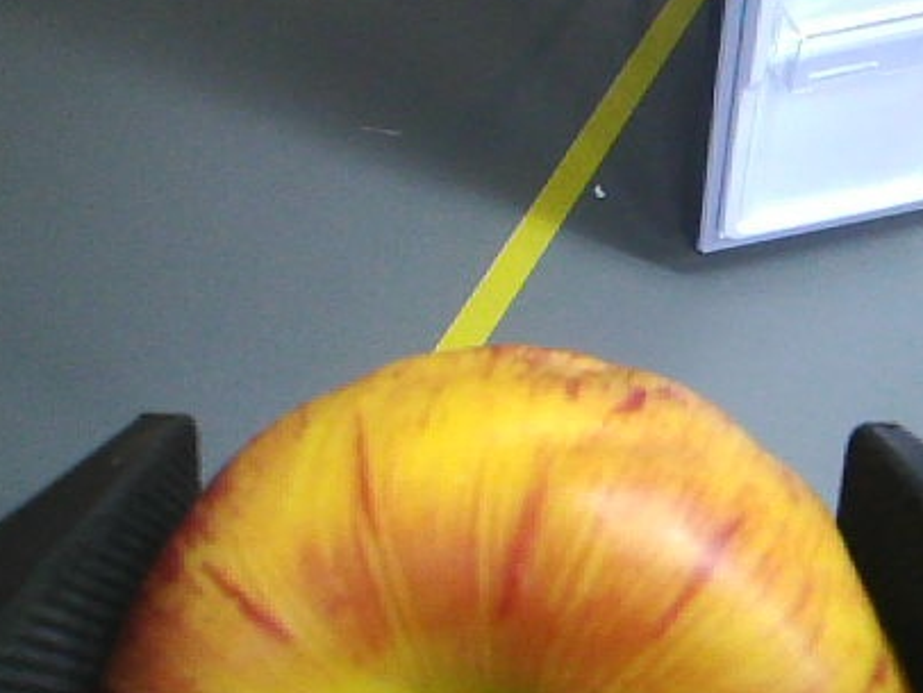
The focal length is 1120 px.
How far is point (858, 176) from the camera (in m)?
1.41
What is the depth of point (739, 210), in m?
1.39
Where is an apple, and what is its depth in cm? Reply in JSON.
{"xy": [501, 573], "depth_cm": 8.6}
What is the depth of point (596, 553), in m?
0.09
